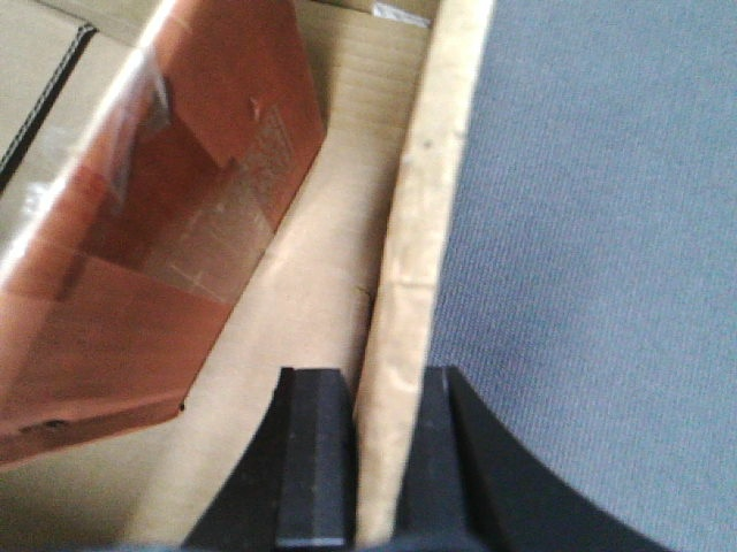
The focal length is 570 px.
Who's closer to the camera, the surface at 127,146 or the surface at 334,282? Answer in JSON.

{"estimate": "surface at 127,146"}

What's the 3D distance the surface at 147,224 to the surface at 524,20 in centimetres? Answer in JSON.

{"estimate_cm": 23.7}

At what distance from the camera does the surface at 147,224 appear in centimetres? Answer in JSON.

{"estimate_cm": 13.9}

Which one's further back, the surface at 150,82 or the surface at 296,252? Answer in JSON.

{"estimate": "surface at 296,252"}

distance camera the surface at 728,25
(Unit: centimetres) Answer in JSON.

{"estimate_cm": 29.1}

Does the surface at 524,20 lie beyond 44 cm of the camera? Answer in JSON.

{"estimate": false}

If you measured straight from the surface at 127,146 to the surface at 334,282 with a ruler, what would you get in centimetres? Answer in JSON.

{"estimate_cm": 14.4}

